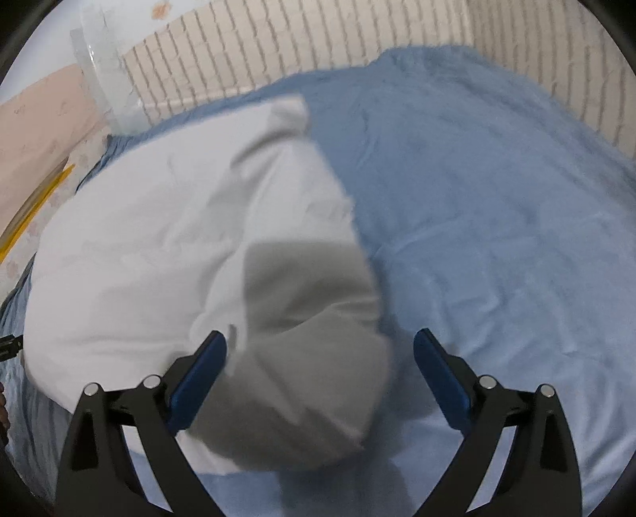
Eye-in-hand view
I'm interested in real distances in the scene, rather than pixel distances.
Find the distance between the point at column 399, row 171 and the point at column 422, row 94.
Answer:
419 mm
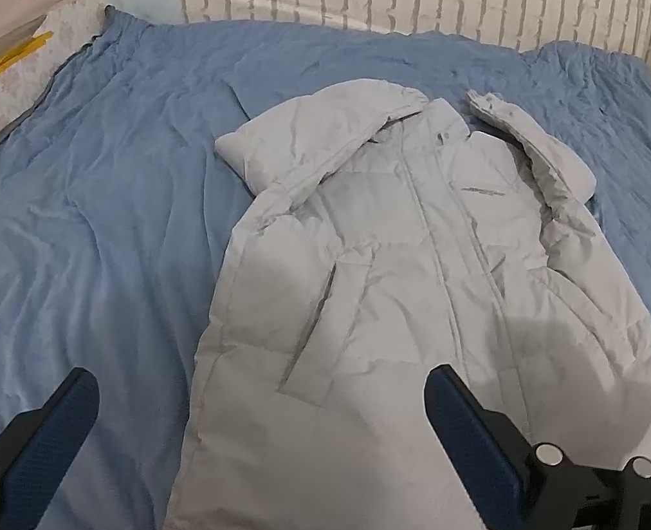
Find the distance between the point at column 241, row 118 and the point at column 458, row 234.
Answer:
512 mm
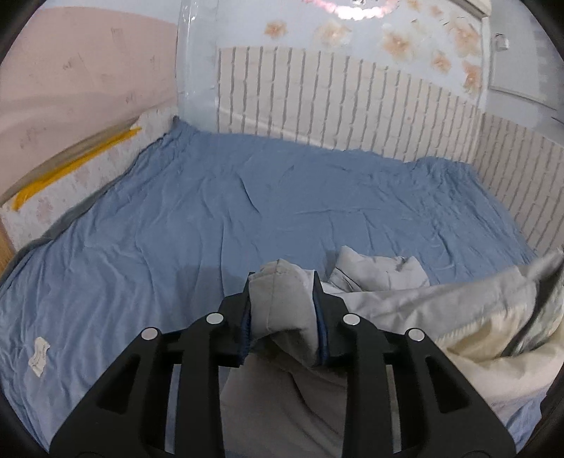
Find the distance between the point at column 136, row 188 and the point at column 103, row 291.
Answer:
480 mm
